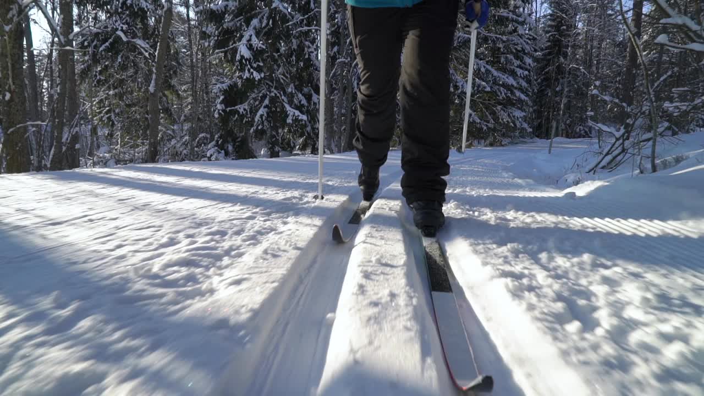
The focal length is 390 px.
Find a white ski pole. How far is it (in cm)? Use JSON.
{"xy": [469, 87], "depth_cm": 240.6}
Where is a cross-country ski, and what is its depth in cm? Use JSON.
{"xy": [351, 223], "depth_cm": 182.9}
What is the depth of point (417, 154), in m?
1.811
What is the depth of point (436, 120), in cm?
179.5
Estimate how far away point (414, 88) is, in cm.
178.2
